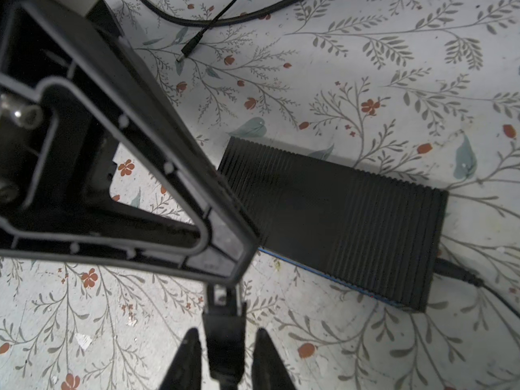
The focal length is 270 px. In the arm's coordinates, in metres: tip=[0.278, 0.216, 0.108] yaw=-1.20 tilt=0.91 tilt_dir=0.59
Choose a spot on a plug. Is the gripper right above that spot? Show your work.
Plug: pixel (223, 315)
Spot straight below the gripper: (223, 343)
Offset right in the image: about 0.004 m
Offset up in the image: about 0.008 m
Image right, in the arm's axes = (cos(yaw), sin(yaw)) = (cos(-1.20), sin(-1.20)) = (0.362, -0.932)
Image up, in the arm's axes = (-sin(yaw), cos(yaw)) = (0.932, 0.362)
Move = offset right * image right + offset up * image up = 0.004 * (0.362, -0.932) + 0.008 * (0.932, 0.362) = (0.009, -0.001) m
Goal = tip + move = (0.278, 0.216) + (0.009, -0.001) = (0.287, 0.215) m
Length of the move = sqrt(0.009^2 + (-0.001)^2) = 0.009 m
Lined up (within 0.02 m)? 0.009 < 0.02, so yes
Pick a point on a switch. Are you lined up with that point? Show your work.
Switch: pixel (336, 220)
Spot straight below the gripper: (223, 343)
Offset right in the image: about 0.052 m
Offset up in the image: about 0.058 m
Image right, in the arm's axes = (cos(yaw), sin(yaw)) = (cos(-1.20), sin(-1.20)) = (0.362, -0.932)
Image up, in the arm's axes = (-sin(yaw), cos(yaw)) = (0.932, 0.362)
Move = offset right * image right + offset up * image up = 0.052 * (0.362, -0.932) + 0.058 * (0.932, 0.362) = (0.073, -0.027) m
Goal = tip + move = (0.278, 0.216) + (0.073, -0.027) = (0.351, 0.189) m
Length of the move = sqrt(0.073^2 + (-0.027)^2) = 0.078 m
Lined up (within 0.02 m)? 0.078 >= 0.02, so no
